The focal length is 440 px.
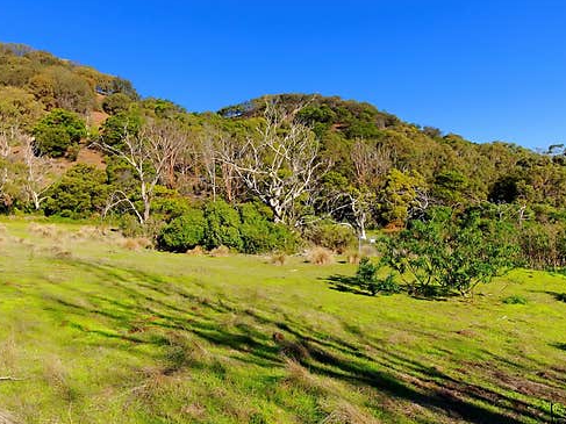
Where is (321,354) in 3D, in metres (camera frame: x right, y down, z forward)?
(0.45, 1.81, 5.57)

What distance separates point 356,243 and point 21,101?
46825 mm

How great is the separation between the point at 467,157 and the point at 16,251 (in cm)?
4274

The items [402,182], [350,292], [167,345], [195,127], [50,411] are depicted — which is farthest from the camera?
[195,127]

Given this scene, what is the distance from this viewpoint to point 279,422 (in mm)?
3588

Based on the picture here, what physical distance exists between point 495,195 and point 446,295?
31220mm

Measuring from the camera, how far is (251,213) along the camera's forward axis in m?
20.2

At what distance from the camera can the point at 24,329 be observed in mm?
5156

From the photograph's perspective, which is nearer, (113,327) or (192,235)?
(113,327)

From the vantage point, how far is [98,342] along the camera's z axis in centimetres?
509

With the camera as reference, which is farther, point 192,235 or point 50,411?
point 192,235

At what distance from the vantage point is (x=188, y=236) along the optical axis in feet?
59.9

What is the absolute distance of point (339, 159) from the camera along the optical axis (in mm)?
41898

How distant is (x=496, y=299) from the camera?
1098 cm

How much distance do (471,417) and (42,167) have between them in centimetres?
3871

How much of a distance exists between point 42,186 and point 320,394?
110 ft

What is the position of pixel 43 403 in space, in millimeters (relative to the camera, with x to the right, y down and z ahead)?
(-2059, 1652, 3431)

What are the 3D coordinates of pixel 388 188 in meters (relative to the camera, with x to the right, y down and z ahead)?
(7.22, -1.57, 32.58)

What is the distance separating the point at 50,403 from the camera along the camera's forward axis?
3.45 metres

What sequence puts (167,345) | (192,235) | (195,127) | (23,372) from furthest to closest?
(195,127)
(192,235)
(167,345)
(23,372)

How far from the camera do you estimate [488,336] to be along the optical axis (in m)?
7.38

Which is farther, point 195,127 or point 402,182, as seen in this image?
point 195,127

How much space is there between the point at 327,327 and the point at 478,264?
5266 mm
